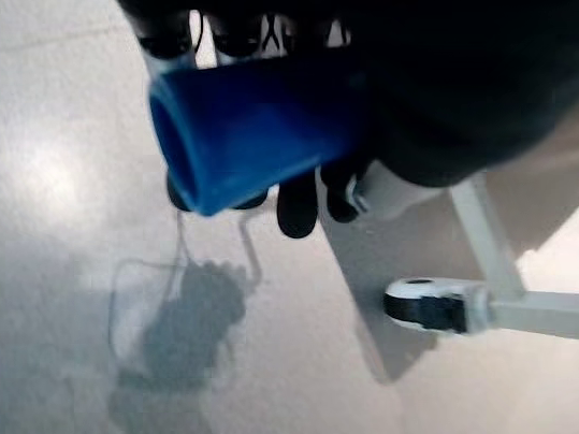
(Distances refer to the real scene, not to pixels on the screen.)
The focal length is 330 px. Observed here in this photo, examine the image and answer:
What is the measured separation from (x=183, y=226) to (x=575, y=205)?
3.140 feet

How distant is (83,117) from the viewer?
0.40 metres

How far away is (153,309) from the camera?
1.241ft

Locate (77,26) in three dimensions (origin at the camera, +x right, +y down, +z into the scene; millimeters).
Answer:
(-250, -225, 414)

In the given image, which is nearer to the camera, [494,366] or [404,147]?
[404,147]

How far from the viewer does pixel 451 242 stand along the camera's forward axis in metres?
0.60

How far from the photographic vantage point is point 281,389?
1.368 feet

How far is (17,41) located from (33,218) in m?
0.20

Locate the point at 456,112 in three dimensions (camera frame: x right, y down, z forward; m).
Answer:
(0.031, -0.019, 0.064)

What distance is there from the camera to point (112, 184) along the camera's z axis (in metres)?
0.39

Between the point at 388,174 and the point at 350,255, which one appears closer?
the point at 388,174

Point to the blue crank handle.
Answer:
(249,128)

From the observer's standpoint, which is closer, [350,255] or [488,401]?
[350,255]

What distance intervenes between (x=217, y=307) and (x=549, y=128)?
0.39m

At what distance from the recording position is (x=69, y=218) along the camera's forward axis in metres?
0.37

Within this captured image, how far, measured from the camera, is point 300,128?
0.09 m

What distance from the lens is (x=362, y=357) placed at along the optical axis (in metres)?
0.47

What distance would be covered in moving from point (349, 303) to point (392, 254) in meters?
0.12
